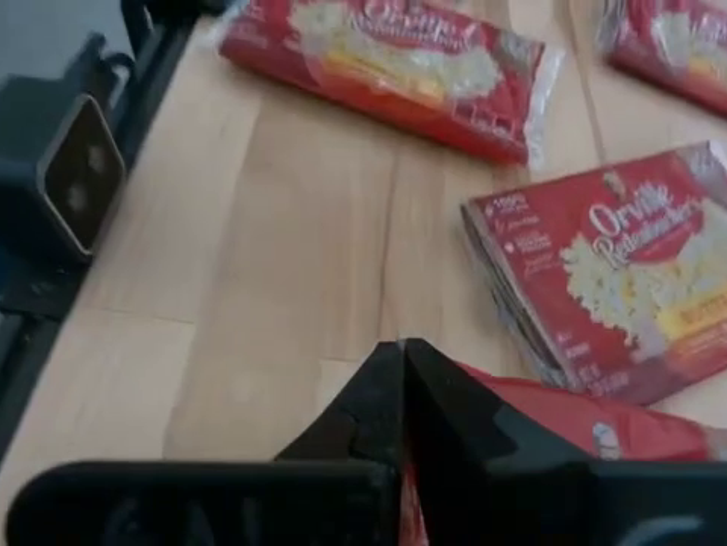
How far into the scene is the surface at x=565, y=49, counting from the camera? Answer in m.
0.314 meters
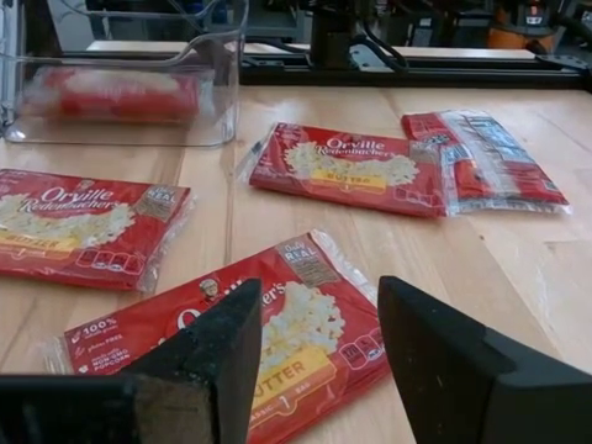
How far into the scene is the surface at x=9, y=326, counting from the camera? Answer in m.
0.216 meters
